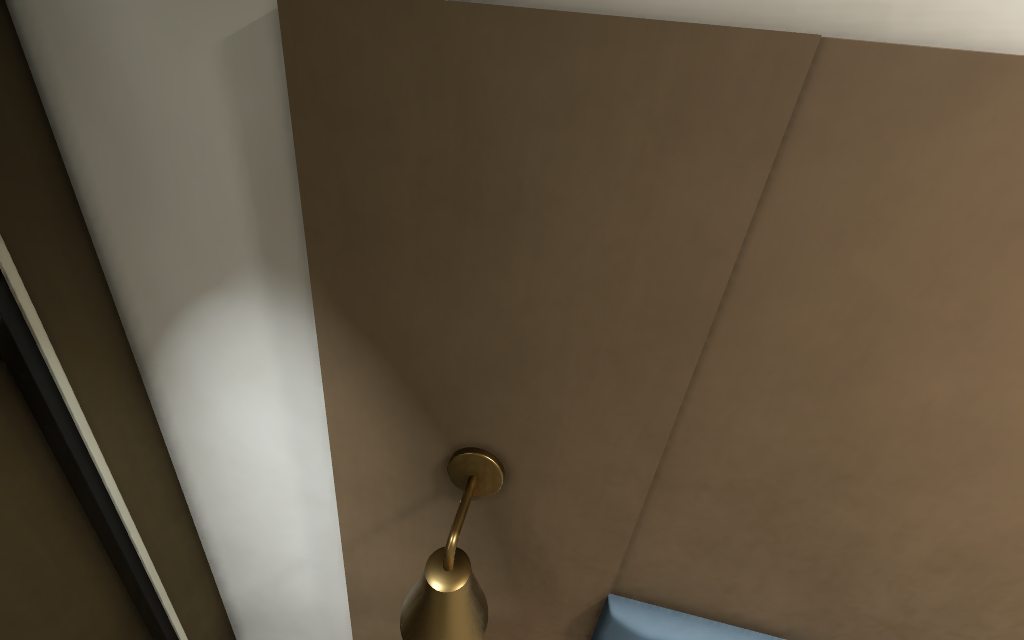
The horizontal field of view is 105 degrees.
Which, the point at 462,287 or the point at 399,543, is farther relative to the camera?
the point at 399,543

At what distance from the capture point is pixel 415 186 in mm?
444

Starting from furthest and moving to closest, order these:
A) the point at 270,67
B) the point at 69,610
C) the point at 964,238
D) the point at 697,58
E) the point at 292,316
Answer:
the point at 69,610, the point at 292,316, the point at 270,67, the point at 964,238, the point at 697,58

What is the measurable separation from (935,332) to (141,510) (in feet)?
4.147

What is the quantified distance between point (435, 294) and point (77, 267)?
56.8 cm

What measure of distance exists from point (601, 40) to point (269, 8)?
0.360m

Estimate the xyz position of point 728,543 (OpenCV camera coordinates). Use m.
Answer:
(0.322, 0.333, 0.585)

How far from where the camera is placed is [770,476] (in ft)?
1.716

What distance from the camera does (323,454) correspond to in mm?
713

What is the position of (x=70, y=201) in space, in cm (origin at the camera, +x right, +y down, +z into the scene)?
(-64.0, -17.2, 57.0)

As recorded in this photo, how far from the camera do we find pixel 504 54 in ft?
1.231

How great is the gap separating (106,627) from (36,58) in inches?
40.10

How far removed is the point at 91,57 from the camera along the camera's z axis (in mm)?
484

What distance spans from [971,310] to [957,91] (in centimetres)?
21.4

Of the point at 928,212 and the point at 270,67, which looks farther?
the point at 270,67

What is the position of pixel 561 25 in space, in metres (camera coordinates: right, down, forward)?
(0.045, -0.268, 0.358)

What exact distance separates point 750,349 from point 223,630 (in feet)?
4.728

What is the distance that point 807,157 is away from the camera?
1.209 feet

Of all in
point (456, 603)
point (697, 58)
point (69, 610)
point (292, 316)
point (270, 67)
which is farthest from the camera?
point (69, 610)

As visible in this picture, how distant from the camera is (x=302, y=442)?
2.328 ft

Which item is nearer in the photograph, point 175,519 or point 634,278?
point 634,278

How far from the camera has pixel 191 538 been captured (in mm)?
891

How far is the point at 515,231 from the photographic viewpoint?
0.444 m
